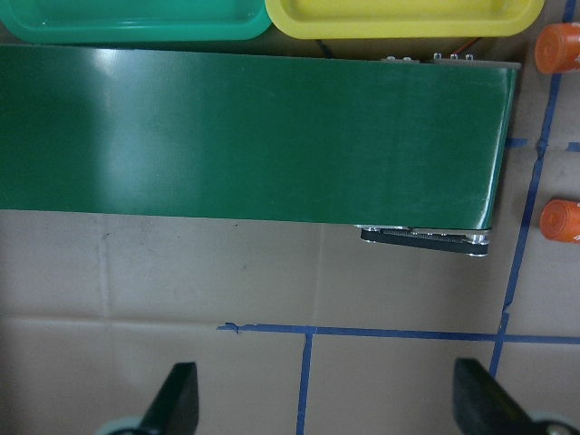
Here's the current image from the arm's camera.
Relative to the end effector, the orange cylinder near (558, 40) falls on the right.
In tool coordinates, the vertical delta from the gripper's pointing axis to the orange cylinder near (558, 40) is 20.5 centimeters up.
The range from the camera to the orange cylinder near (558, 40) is 39.6 centimeters.
